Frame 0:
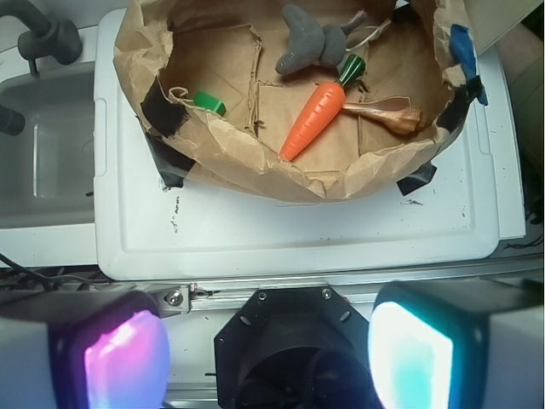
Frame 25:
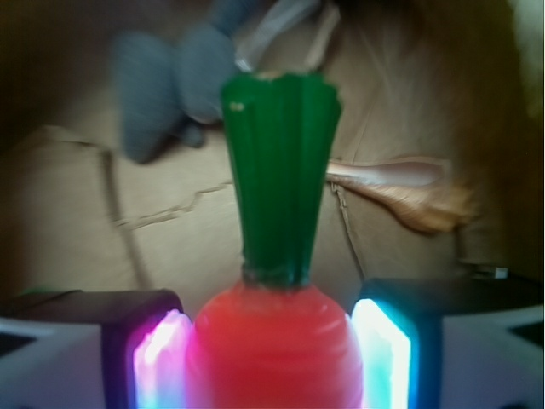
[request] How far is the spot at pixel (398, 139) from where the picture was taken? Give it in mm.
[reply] 142
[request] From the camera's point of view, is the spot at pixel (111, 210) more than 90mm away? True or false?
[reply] true
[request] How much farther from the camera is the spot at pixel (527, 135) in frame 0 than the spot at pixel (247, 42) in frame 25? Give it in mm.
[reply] 284
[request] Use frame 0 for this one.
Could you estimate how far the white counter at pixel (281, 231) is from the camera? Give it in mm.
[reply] 280
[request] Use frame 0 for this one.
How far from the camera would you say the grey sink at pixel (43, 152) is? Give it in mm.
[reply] 353
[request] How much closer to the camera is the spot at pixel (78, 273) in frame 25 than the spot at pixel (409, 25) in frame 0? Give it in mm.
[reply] 129
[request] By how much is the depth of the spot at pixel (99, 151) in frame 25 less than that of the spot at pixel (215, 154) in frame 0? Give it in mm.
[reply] 28
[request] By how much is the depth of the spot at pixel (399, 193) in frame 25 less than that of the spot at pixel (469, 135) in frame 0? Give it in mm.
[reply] 152
